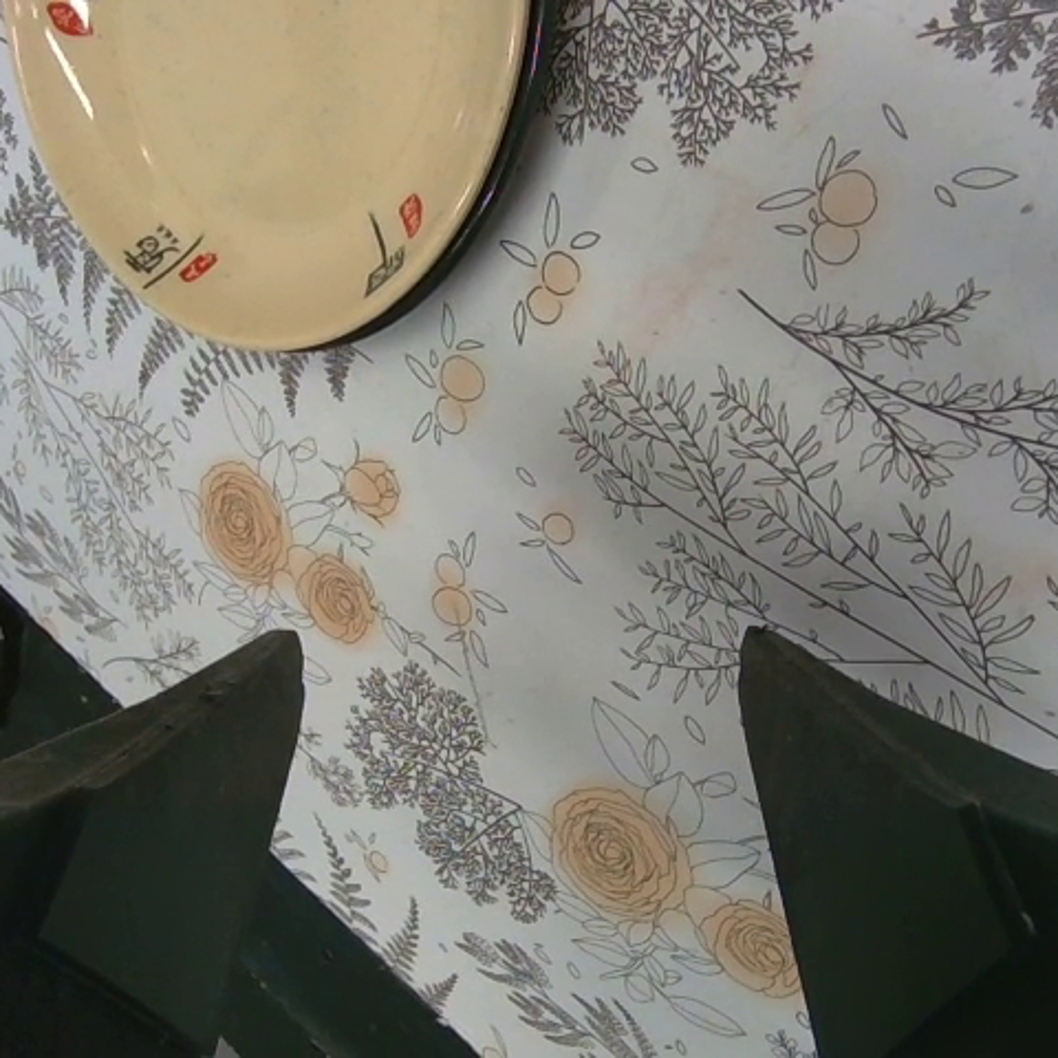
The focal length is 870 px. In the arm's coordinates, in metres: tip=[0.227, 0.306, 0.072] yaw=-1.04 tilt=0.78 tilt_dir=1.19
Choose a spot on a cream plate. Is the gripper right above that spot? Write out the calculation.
Cream plate: pixel (270, 164)
Where the gripper would land: (656, 561)
Gap right in the image ≈ -0.098 m
Gap up in the image ≈ 0.089 m
Image right, in the arm's axes = (cos(yaw), sin(yaw)) = (cos(-1.04), sin(-1.04)) = (0.506, -0.862)
Image up, in the arm's axes = (-sin(yaw), cos(yaw)) = (0.862, 0.506)
Move = gap right × image right + gap up × image up = -0.098 × (0.506, -0.862) + 0.089 × (0.862, 0.506) = (0.027, 0.130) m
New position = tip + move = (0.227, 0.306) + (0.027, 0.130) = (0.254, 0.436) m
Distance to move = √(0.027² + 0.130²) = 0.133 m
Lined up (within 0.02 m)? 0.133 ≥ 0.02, so no
